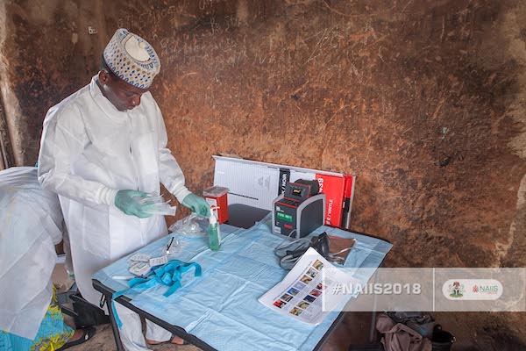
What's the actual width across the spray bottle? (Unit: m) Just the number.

0.04

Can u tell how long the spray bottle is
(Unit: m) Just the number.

0.17

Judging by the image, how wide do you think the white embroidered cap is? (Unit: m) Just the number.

0.17

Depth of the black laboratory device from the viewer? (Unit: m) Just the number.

1.51

